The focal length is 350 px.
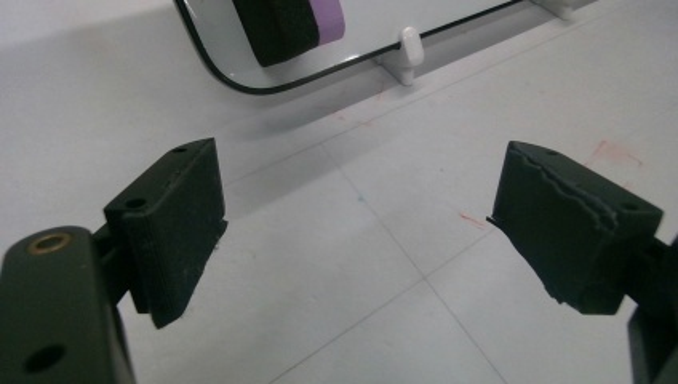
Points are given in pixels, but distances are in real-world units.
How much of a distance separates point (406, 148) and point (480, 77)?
88mm

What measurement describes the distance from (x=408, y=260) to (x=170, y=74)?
0.188m

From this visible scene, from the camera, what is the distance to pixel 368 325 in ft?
0.484

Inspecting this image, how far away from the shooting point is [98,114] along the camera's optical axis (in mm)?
202

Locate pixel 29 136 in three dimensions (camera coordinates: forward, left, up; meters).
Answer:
(0.191, 0.171, 0.031)

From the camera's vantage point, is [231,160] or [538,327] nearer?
[538,327]

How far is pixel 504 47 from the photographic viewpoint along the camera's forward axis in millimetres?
260

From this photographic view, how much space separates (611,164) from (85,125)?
30.8cm

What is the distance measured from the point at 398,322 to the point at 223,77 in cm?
14.0

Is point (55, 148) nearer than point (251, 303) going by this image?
No

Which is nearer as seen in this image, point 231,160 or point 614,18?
point 231,160

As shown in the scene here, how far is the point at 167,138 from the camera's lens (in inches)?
7.70

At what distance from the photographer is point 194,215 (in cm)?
8.4

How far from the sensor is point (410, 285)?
0.158 metres

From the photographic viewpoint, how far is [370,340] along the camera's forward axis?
0.144 m

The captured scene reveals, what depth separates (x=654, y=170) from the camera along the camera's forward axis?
0.668 ft

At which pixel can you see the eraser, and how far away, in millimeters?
(290, 26), 139 millimeters

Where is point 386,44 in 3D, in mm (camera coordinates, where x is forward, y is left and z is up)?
(206, -28, 88)
